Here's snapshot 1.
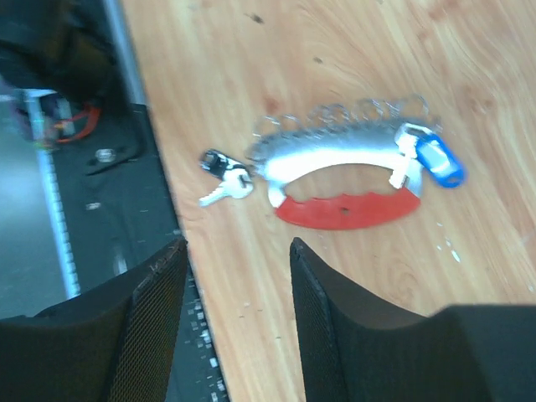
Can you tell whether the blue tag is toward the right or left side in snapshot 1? right
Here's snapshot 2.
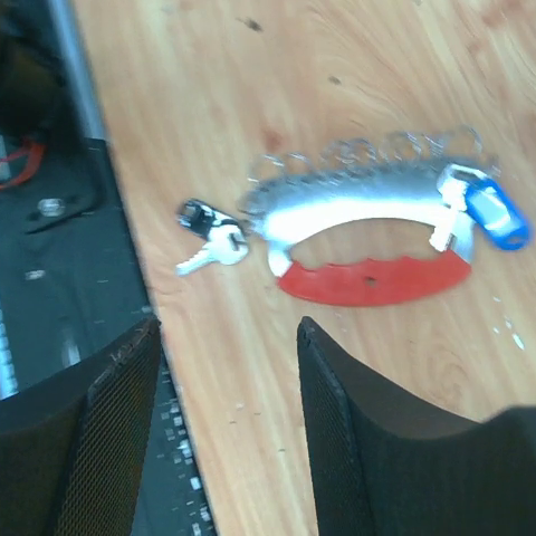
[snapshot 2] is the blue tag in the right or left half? right
